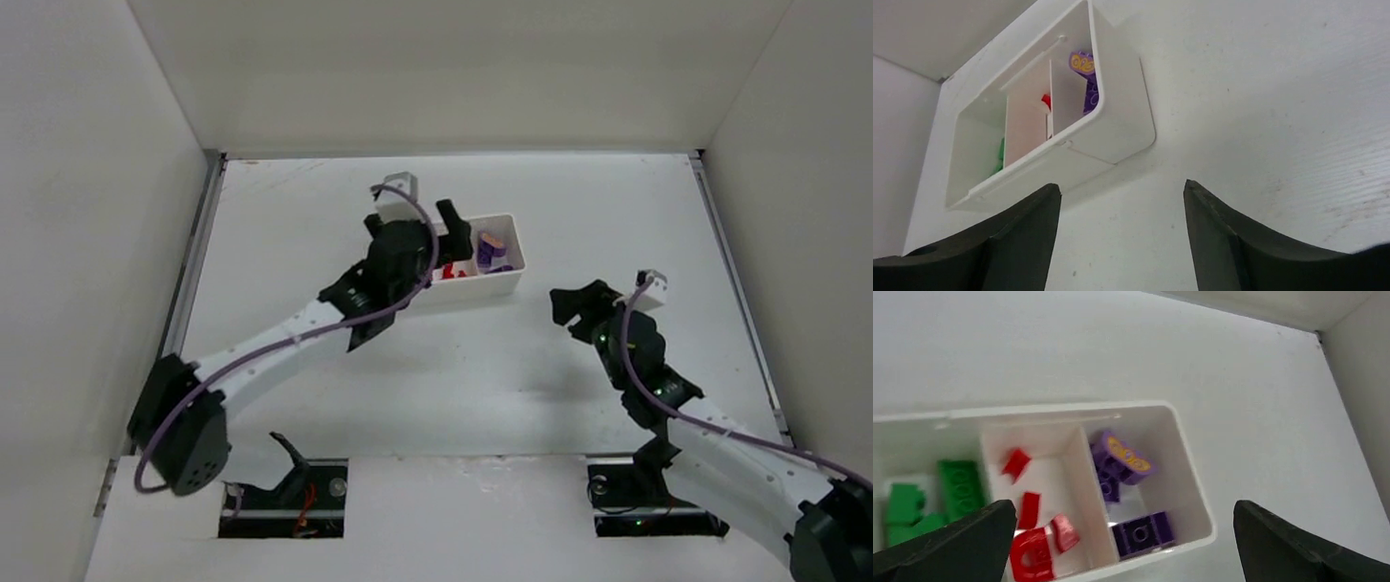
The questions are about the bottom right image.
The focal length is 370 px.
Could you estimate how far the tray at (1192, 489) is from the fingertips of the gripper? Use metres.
0.209 m
